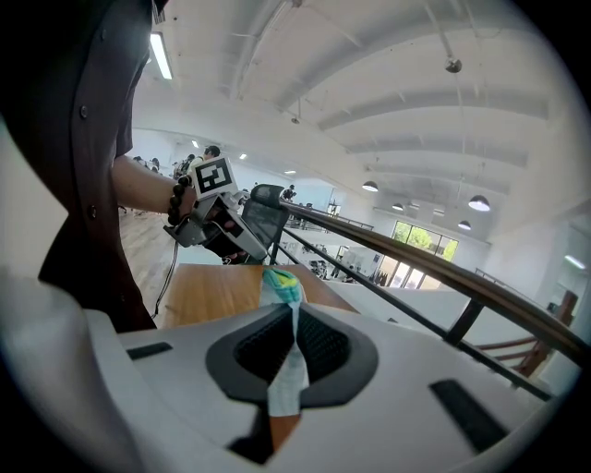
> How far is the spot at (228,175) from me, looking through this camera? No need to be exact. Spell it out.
Nineteen centimetres
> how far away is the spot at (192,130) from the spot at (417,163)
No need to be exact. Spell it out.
Six hundred ninety-one centimetres
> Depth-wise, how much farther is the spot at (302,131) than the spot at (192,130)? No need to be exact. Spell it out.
One hundred nine centimetres
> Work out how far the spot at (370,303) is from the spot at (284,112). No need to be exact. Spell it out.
Five hundred seventeen centimetres
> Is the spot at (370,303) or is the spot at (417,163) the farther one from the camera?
The spot at (417,163)
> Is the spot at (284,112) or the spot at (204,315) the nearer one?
The spot at (204,315)
